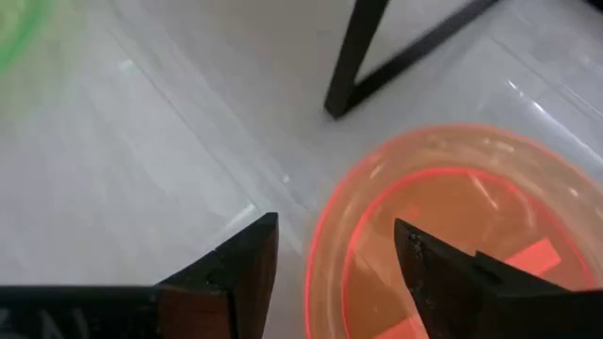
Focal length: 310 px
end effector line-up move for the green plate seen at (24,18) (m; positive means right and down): (-0.158, -0.075)
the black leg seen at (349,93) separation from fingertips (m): 0.085
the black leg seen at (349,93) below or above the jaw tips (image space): above
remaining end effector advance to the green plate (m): 0.083
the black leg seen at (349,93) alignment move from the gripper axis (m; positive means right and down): (0.015, -0.037)
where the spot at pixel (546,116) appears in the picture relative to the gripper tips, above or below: above
